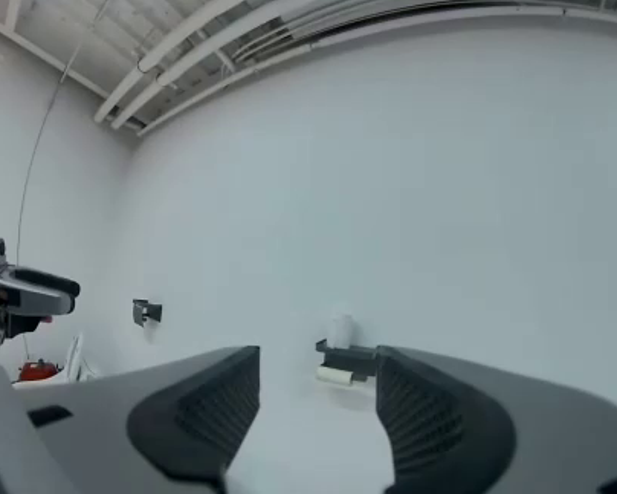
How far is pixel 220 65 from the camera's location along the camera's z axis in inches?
56.22

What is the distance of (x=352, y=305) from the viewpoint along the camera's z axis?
701 mm

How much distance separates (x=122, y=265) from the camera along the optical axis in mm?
1453

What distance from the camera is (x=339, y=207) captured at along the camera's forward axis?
2.576ft

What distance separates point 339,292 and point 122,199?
6.859ft

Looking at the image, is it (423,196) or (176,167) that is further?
(176,167)

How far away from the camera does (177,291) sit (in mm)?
1087

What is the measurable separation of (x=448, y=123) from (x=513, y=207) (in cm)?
36.4

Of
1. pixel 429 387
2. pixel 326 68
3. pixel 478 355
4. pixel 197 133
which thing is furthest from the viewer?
pixel 197 133

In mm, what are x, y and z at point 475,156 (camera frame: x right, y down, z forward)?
(538, -284, 608)

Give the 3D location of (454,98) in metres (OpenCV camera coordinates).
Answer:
(0.541, -0.543, 0.666)

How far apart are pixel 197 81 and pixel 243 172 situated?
1.316 meters

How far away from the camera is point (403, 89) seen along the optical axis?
2.503 ft

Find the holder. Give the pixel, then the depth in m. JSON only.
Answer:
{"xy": [348, 360], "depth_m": 0.627}

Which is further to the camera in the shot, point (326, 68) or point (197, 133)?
point (197, 133)

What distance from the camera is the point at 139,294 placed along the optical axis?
49.86 inches

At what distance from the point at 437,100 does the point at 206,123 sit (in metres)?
1.338

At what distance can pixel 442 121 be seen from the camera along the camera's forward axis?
2.218 feet
